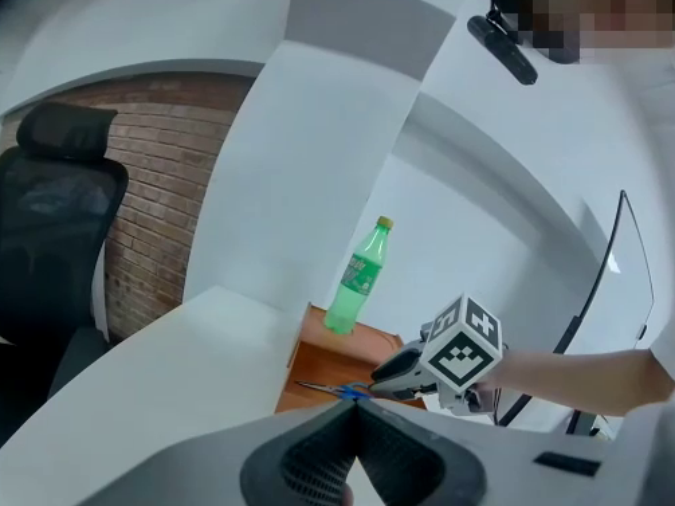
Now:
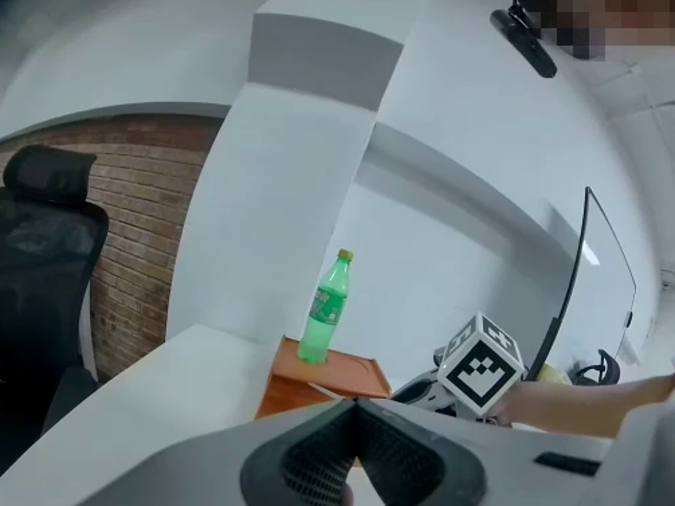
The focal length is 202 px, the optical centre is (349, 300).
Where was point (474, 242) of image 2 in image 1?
[505, 229]
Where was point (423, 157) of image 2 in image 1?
[464, 134]
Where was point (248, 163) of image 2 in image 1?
[282, 121]
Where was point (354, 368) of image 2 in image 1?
[379, 342]
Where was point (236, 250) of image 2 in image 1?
[264, 211]
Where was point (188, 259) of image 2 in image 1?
[212, 219]
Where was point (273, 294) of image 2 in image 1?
[299, 260]
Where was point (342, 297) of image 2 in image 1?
[378, 267]
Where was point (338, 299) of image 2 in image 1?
[374, 269]
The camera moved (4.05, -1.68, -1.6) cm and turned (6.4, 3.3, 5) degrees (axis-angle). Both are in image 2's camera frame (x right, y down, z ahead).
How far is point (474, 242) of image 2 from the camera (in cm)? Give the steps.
Same point in image 1: (505, 229)
Lens distortion: too large to triangulate
Depth by eye ~ 72.8 cm
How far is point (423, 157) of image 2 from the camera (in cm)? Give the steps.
Same point in image 1: (464, 134)
Lens distortion: too large to triangulate
Depth by eye ~ 56.4 cm
